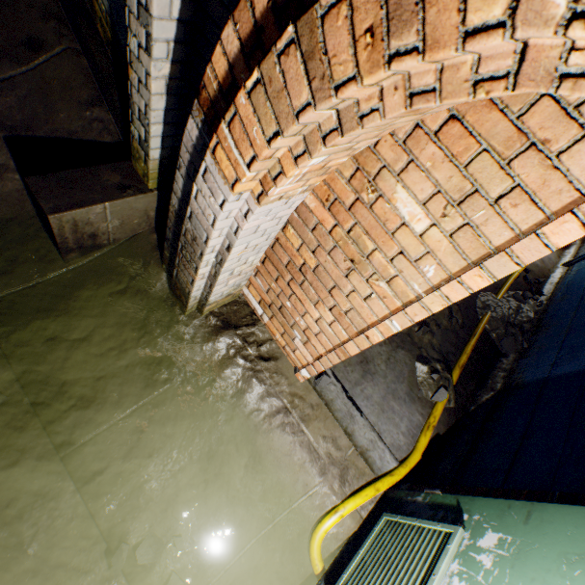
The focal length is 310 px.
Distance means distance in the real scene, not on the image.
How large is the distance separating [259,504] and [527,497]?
1.66m

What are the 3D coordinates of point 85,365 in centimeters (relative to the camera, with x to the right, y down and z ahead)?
(-155, 55, 227)

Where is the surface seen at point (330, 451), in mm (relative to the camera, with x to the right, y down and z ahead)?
(291, 1239, 2388)

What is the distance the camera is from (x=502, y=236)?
1.13 m

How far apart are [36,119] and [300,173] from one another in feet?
8.01

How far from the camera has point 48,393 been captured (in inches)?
83.5

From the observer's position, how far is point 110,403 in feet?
7.31

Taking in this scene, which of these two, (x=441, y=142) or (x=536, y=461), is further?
(x=536, y=461)

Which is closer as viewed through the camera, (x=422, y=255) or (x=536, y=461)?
(x=422, y=255)

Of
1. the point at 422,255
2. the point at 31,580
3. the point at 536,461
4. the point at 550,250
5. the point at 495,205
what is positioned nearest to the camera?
the point at 550,250

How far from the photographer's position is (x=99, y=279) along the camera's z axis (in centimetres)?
253

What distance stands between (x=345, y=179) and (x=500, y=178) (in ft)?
2.12

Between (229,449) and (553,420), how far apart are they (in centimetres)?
253

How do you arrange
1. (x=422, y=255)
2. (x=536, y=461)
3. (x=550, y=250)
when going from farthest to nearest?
(x=536, y=461), (x=422, y=255), (x=550, y=250)

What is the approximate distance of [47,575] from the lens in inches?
71.8

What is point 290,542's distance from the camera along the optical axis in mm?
2182

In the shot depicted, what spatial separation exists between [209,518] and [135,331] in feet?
4.86

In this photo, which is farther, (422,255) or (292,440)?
(292,440)

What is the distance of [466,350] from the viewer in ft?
11.6

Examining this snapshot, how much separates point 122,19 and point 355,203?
79.4 inches

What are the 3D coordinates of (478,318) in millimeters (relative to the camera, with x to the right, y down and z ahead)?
(2392, 337, 3997)

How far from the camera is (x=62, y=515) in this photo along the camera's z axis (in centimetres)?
197

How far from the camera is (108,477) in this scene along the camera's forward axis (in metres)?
2.04
